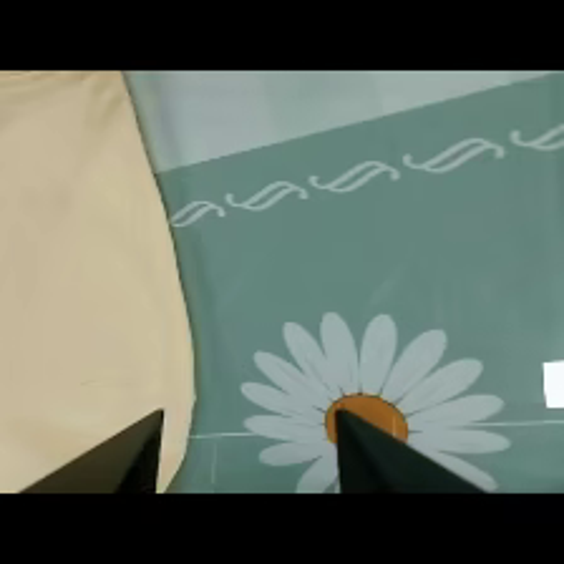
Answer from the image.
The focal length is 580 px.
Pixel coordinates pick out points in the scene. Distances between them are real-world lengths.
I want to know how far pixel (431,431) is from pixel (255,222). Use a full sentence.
The straight-line distance between pixel (431,431) and pixel (255,222) is 13.4 cm.
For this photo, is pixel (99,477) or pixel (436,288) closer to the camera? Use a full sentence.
In the depth comparison of pixel (99,477) and pixel (436,288), the closer one is pixel (99,477).
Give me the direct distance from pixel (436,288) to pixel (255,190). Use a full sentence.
Pixel (436,288) and pixel (255,190) are 8.8 cm apart.
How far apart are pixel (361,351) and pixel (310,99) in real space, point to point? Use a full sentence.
Taking depth into account, pixel (361,351) and pixel (310,99) are 11.6 cm apart.
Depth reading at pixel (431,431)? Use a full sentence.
The distance between the lens and pixel (431,431) is 28.3 cm.
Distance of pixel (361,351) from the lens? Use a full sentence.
Relative to the camera, pixel (361,351) sits at a depth of 27.2 cm.
